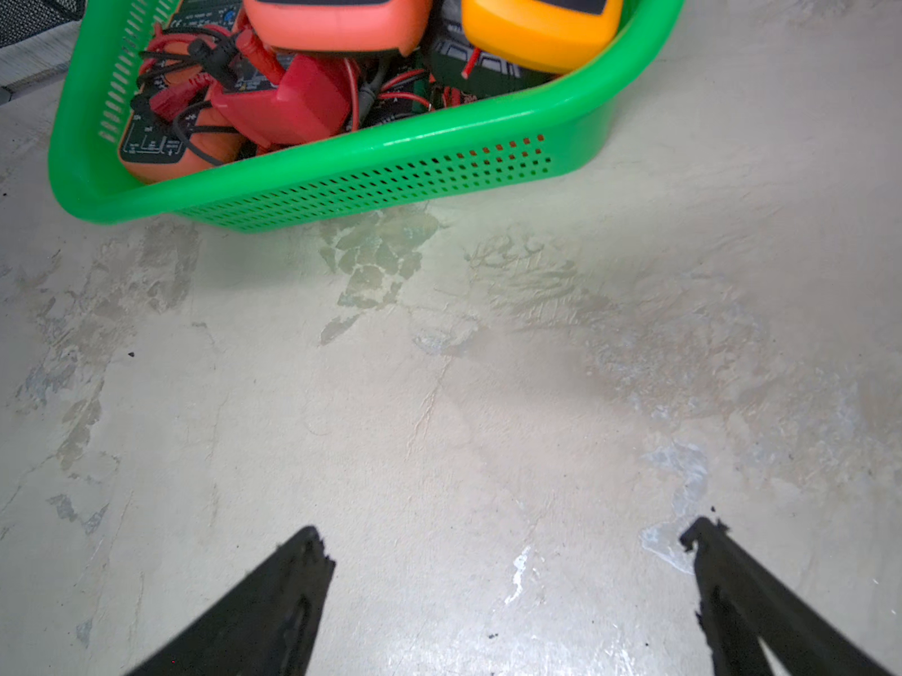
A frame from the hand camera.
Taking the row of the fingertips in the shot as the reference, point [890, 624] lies below it.
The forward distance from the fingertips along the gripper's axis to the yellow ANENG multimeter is 12.2cm.
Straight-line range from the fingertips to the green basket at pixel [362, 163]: 16.3cm.
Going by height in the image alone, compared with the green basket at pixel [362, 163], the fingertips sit lower.
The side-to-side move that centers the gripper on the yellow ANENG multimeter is 1.5cm right.
